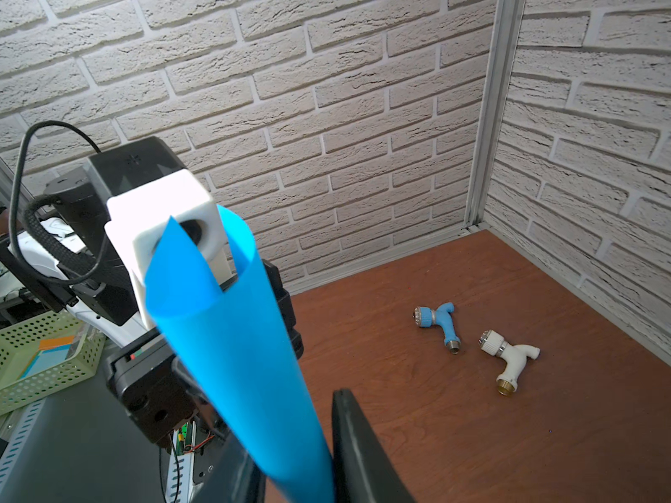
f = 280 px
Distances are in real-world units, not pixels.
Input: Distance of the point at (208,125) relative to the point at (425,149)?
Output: roughly 0.506 m
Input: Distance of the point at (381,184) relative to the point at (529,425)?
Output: roughly 0.518 m
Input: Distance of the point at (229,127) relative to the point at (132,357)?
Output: roughly 0.516 m
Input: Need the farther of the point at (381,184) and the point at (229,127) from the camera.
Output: It would be the point at (381,184).
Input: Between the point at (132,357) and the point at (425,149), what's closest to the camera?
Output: The closer one is the point at (132,357).
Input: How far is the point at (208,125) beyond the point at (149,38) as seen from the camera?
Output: Looks like 0.101 m.
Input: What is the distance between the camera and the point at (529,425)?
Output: Around 0.470 m.
